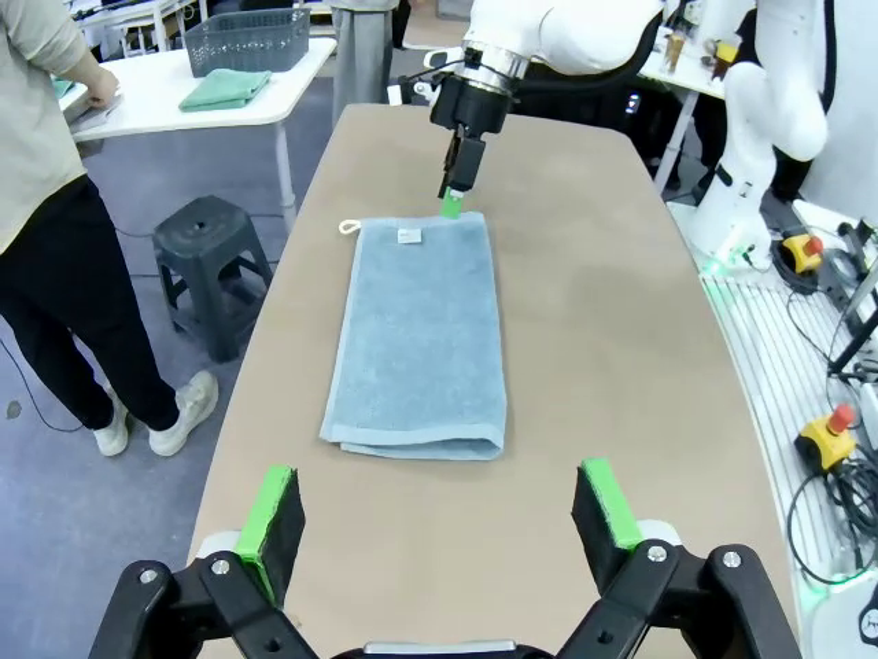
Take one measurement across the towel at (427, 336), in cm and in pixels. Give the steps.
True span: about 17.8 cm
Opposite edges: (340, 336), (500, 336)
Span in the image = 500 - 340 = 160 px
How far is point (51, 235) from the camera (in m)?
0.689
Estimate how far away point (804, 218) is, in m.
1.017
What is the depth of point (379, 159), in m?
0.796
